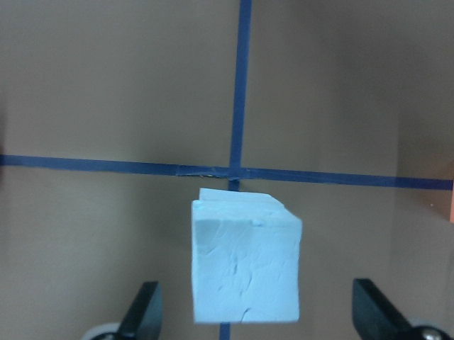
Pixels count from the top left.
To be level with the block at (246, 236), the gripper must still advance 15 millimetres.
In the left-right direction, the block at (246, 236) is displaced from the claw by 3 millimetres left.
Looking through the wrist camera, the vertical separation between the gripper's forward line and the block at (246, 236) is 21 millimetres up.
